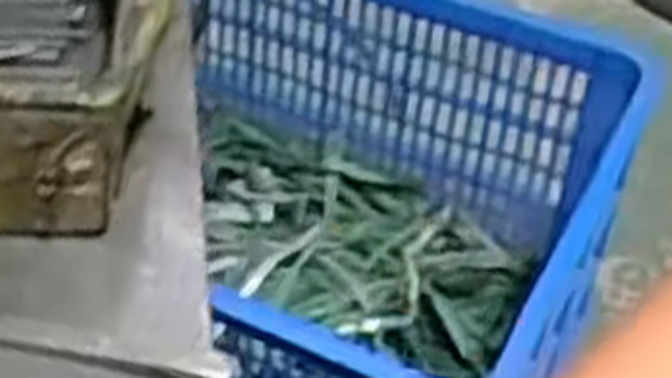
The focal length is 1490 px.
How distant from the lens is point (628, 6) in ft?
5.322

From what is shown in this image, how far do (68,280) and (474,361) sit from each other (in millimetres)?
854

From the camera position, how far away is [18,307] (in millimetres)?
501

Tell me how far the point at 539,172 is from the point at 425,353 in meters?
0.189

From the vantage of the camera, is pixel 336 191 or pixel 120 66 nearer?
pixel 120 66

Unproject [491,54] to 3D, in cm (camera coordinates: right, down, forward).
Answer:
(12.8, -11.2, 125.7)

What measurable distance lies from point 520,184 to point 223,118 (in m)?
0.300

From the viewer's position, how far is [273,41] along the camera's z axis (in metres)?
1.399

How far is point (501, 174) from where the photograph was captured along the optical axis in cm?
135.8

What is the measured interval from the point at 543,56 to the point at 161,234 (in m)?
0.751

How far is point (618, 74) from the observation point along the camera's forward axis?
1217 mm

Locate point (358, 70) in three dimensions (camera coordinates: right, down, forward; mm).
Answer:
(20, -109, 1380)

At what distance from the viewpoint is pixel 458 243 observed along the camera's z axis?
4.484 ft

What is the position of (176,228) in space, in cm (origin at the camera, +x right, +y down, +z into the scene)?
(-5.7, 1.4, 53.5)

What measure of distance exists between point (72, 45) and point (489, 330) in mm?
833

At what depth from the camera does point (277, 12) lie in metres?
1.375

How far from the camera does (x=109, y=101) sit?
473mm

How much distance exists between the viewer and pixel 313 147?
57.48 inches

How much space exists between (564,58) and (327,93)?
27.0 cm
